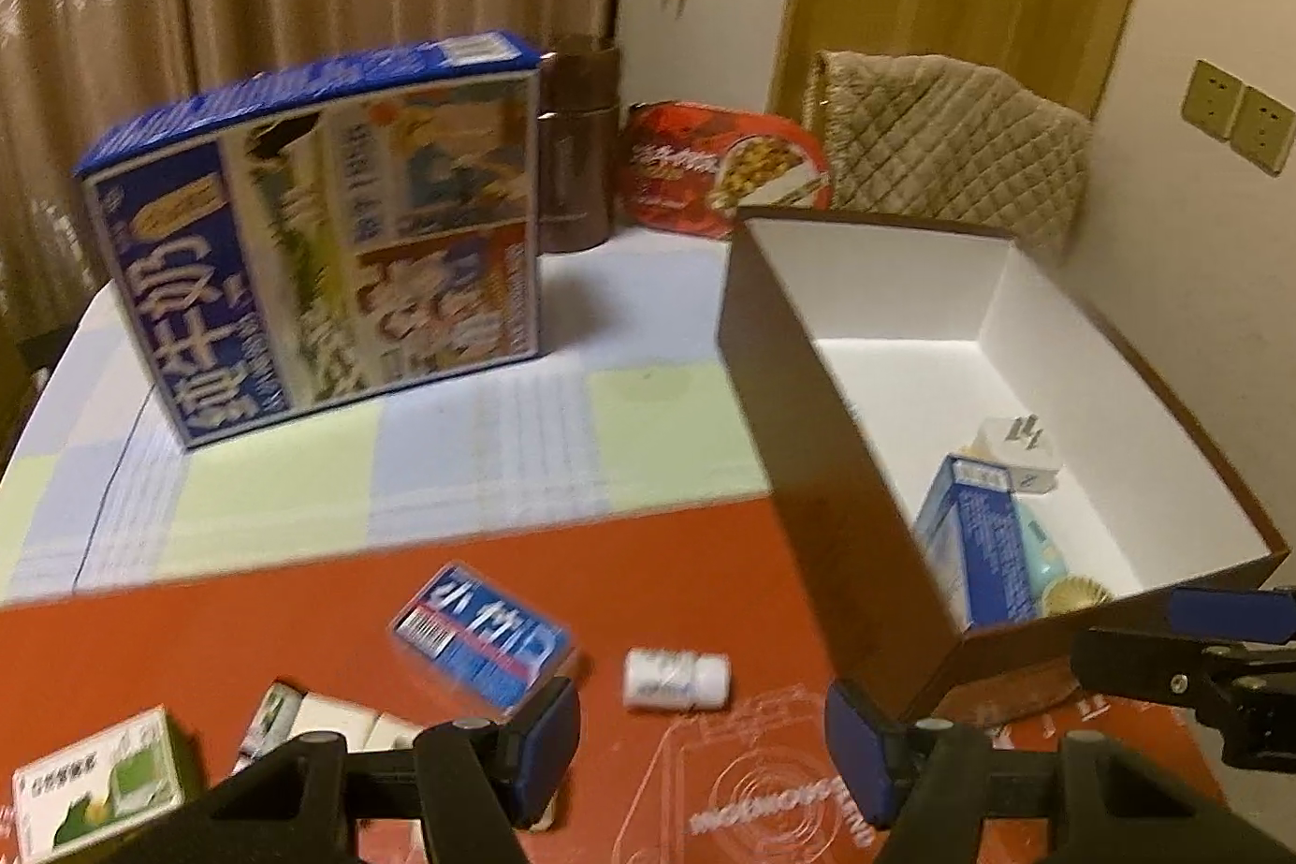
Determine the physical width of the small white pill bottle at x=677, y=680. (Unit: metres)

around 0.028 metres

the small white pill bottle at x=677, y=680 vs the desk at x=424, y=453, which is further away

the desk

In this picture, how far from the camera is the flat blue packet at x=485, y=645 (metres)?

around 0.307 metres

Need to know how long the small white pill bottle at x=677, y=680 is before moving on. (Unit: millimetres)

around 50 millimetres

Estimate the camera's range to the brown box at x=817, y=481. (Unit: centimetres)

around 35.2 centimetres

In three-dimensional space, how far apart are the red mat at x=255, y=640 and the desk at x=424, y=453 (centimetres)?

around 16.1 centimetres

